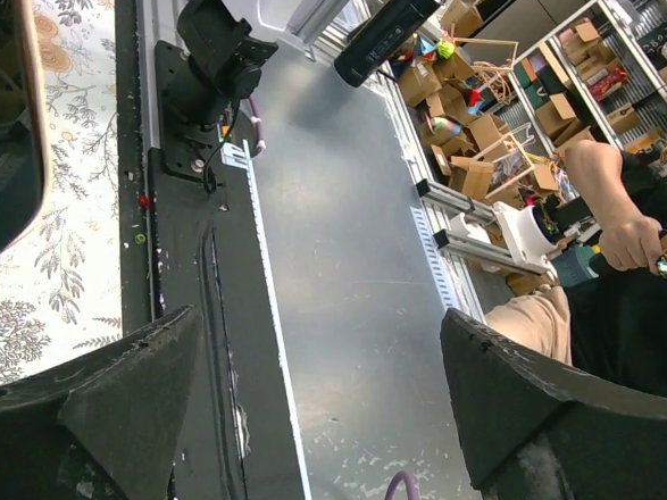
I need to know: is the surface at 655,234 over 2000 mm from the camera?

No.

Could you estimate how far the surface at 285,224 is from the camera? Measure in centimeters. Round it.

Approximately 55 cm.

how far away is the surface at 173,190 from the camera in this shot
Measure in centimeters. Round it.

46 cm or so.

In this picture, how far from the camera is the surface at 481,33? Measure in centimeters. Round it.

The surface at 481,33 sits about 441 cm away.

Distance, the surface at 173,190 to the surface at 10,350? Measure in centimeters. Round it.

Best guess: 21 cm.

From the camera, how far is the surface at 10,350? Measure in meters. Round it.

Roughly 0.30 m from the viewpoint.

